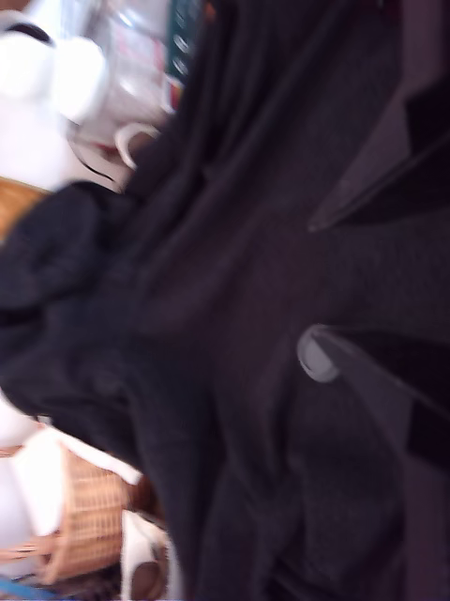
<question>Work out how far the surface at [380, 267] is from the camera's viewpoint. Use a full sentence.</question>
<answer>From the viewpoint of this photo, the surface at [380, 267] is 286 mm away.</answer>
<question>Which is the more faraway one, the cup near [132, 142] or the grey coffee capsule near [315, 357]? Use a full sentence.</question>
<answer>Checking the cup near [132, 142] against the grey coffee capsule near [315, 357], the farther from the camera turns out to be the cup.</answer>
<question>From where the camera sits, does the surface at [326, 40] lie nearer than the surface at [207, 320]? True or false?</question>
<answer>True</answer>
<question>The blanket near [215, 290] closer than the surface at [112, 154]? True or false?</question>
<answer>True</answer>
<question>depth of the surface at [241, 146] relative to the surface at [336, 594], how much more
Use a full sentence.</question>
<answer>The depth offset of the surface at [241, 146] relative to the surface at [336, 594] is 126 mm.</answer>
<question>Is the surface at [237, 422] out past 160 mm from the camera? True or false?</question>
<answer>True</answer>
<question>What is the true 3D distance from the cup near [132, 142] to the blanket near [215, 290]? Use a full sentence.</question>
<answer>Measured point to point, the cup near [132, 142] and the blanket near [215, 290] are 227 mm apart.</answer>
